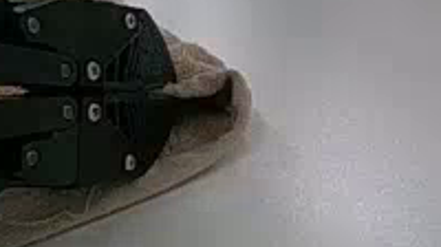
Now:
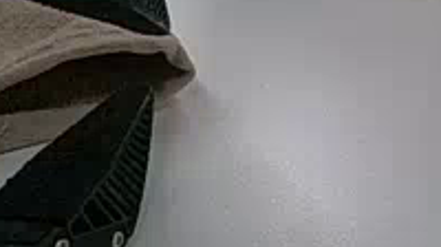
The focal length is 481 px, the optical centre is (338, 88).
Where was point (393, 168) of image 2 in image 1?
out of view
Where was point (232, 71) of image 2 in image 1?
[315, 104]
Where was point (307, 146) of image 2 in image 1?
[421, 192]
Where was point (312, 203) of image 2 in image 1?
out of view
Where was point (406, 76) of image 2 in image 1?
out of view
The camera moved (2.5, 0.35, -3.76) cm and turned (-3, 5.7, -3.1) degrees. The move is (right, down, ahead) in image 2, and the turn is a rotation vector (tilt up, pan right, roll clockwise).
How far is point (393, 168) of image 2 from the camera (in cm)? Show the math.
In image 1: out of view, so can't triangulate
Depth ≈ 21.4 cm
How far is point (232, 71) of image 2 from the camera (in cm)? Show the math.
In image 1: (315, 104)
Lens distortion: small
Corrected for the turn = (315, 104) rotated by (3, -5.7, 3.1) degrees = (267, 76)
Disparity in x = 267 - 232 = 35 px
Pixels from centre = 267 - 338 = -71 px
Depth = (focal length · move right - pixels from centre · move ahead) / disparity = (481 · 2.5 - (-71) · (-3.76)) / 35 = (1202.5 - 266.96) / 35 = 935.54 / 35 = 26.7 cm
